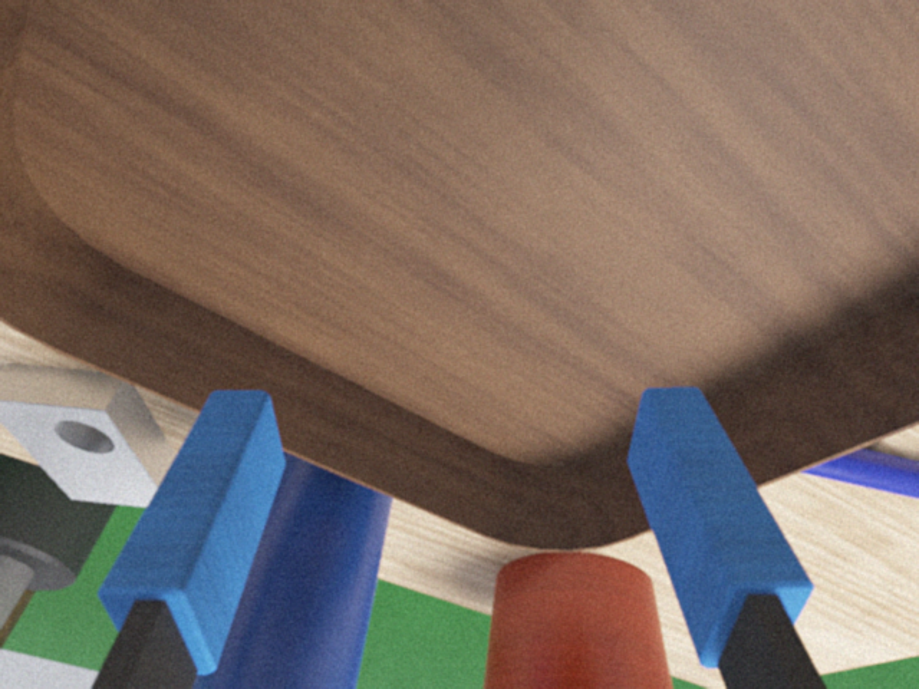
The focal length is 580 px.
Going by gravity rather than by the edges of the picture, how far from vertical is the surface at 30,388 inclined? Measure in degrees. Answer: 0
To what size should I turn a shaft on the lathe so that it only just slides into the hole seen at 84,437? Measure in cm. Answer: 2.5
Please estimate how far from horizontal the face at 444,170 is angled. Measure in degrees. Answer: 0
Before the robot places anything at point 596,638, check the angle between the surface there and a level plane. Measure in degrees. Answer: 87
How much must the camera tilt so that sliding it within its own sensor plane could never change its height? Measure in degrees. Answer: 47
